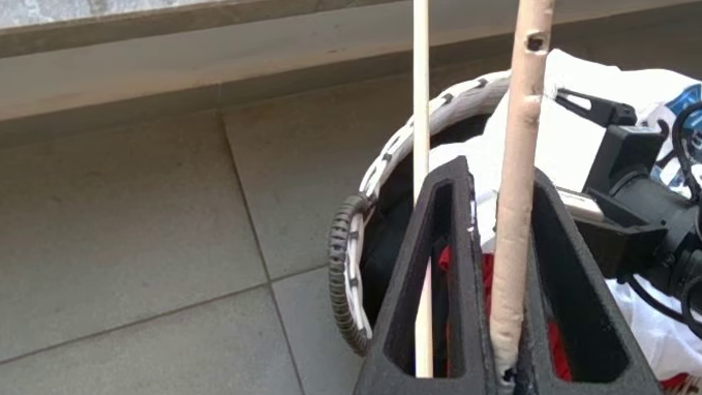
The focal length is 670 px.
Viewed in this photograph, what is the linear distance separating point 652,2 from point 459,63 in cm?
33.3

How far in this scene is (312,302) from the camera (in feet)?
2.926

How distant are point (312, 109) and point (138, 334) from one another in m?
0.371

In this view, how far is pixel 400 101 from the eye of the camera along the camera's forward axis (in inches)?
39.25

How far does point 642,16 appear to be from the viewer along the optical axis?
1.082m

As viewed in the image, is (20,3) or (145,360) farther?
(145,360)

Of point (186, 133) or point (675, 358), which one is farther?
point (186, 133)

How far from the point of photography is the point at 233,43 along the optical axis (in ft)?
2.577

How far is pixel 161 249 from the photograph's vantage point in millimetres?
866

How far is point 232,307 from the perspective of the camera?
867 mm

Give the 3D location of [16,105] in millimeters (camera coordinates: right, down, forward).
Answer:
(-359, -99, 774)

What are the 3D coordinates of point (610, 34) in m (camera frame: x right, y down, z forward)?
(0.440, -0.277, 1.107)

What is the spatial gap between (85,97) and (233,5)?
0.791 feet

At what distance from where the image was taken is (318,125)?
953mm

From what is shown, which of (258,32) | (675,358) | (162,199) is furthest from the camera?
(162,199)

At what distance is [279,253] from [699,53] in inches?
32.58

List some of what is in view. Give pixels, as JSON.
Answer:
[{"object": "cream wire hanger", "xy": [523, 137]}]

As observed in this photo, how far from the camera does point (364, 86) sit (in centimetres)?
98.6
